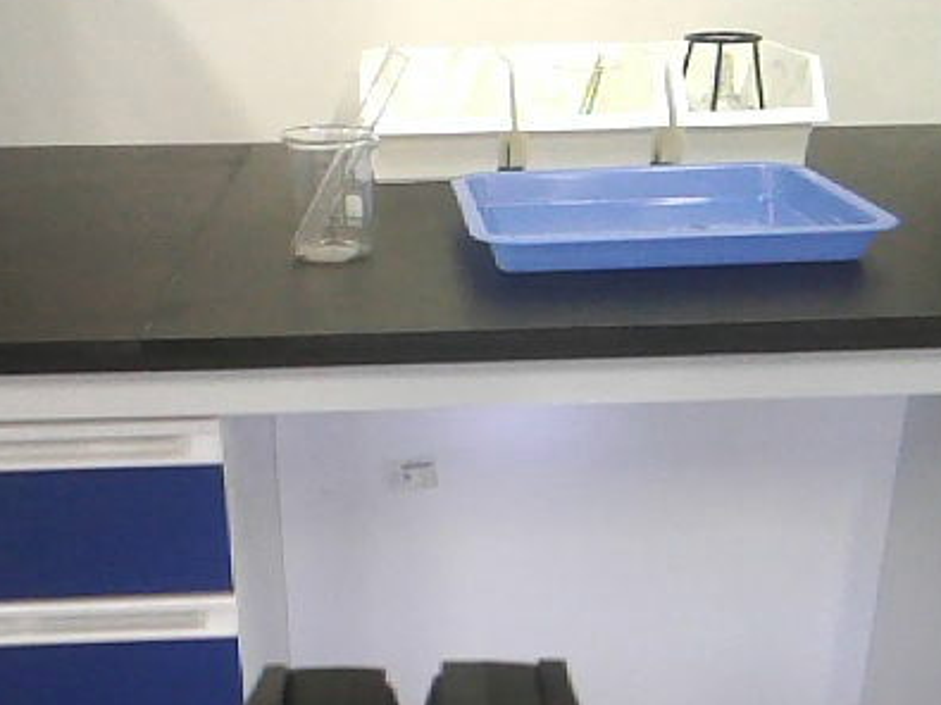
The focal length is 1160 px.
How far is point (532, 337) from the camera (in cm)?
78.8
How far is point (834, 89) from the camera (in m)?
1.43
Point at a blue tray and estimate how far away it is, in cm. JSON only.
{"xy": [737, 198], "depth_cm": 108.5}
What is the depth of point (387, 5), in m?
1.39
